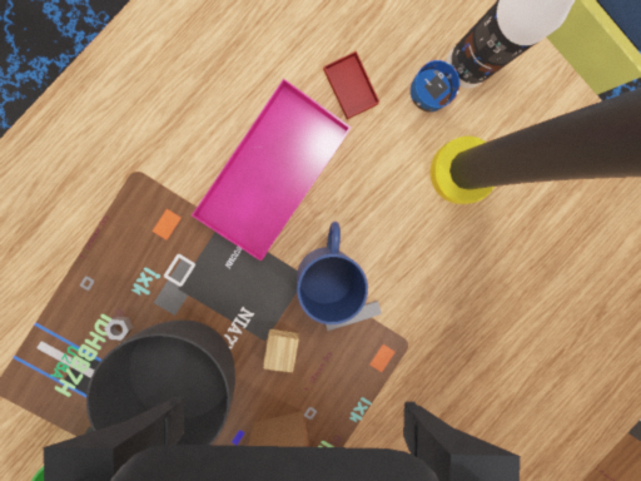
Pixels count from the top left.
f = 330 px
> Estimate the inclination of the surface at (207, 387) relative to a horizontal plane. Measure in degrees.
About 0 deg.
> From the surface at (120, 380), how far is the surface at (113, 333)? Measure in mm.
About 59 millimetres.
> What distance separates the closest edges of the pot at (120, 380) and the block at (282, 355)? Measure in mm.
About 35 millimetres.
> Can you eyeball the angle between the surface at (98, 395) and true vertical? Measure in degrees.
About 1 deg.
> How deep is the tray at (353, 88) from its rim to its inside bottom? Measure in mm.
About 10 millimetres.
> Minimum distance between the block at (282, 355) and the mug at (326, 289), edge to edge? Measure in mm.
About 47 millimetres.
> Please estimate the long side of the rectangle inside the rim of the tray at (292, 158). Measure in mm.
About 203 millimetres.
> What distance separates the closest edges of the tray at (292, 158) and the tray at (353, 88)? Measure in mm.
About 11 millimetres.
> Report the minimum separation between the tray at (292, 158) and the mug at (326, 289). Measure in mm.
About 45 millimetres.
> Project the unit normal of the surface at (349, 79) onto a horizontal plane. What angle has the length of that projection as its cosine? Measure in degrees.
About 90 deg.
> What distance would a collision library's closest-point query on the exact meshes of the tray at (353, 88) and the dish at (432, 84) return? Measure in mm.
About 46 millimetres.
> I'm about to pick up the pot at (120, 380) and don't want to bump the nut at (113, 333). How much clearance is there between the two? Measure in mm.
About 14 millimetres.
